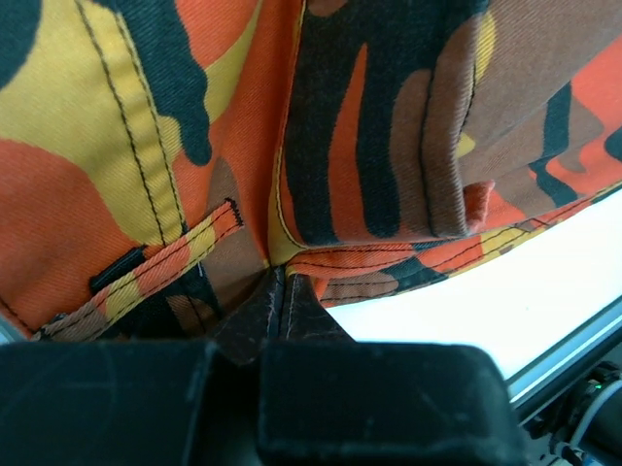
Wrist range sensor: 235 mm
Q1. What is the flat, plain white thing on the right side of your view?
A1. A white tabletop or similar surface

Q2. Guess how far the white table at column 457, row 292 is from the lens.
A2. approximately 20.3 cm

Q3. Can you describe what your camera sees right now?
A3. A piece of orange, yellow, brown and dark camouflage fabric with stitched seams fills most of the view, lying over a white surface. Dark gripper fingers are at the bottom, against the cloth. In the lower right corner, past the edge of the surface, there are some dark, blurry items.

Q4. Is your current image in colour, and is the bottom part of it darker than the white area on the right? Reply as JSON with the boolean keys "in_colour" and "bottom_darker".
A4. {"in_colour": true, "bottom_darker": true}

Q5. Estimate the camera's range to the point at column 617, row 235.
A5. approximately 24.8 cm

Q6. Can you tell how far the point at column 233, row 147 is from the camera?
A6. approximately 11.0 cm

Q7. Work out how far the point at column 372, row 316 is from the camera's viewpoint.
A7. approximately 18.3 cm

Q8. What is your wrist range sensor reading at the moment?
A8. My wrist range sensor reads 235 mm.

